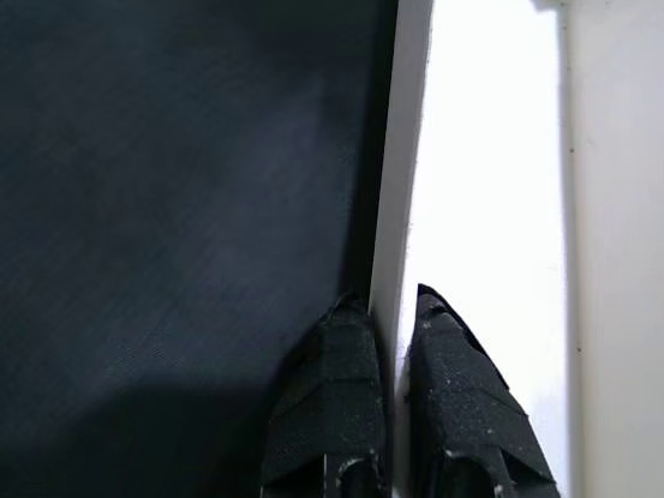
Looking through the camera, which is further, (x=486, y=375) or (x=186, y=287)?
(x=186, y=287)

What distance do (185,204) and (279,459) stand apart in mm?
64

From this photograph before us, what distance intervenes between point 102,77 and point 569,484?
15.5 centimetres

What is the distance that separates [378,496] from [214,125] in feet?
0.298

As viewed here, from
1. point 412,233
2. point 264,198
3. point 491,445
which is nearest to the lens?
point 491,445

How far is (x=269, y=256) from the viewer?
0.111 meters

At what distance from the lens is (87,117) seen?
10.9 cm

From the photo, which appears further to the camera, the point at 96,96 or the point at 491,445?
the point at 96,96

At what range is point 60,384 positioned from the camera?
0.292ft

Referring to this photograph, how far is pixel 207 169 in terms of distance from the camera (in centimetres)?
11.4

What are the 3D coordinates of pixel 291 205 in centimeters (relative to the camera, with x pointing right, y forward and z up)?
(-1.0, 11.8, 1.0)

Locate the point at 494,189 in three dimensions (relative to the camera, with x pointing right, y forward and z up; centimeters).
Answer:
(5.0, 15.1, 1.8)

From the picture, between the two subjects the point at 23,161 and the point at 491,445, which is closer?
the point at 491,445

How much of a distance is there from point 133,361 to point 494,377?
0.216 feet

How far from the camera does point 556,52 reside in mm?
186

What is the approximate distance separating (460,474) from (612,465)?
89mm

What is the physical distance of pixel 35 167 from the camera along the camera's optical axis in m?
0.101

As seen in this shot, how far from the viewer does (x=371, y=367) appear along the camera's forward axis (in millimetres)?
73

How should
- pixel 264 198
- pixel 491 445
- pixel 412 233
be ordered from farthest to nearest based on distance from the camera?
pixel 264 198 > pixel 412 233 > pixel 491 445

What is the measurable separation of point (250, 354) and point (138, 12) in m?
0.090

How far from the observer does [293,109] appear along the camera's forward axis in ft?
0.426

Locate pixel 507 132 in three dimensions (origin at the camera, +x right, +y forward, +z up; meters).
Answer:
(0.058, 0.162, 0.038)

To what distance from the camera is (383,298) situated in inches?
3.54
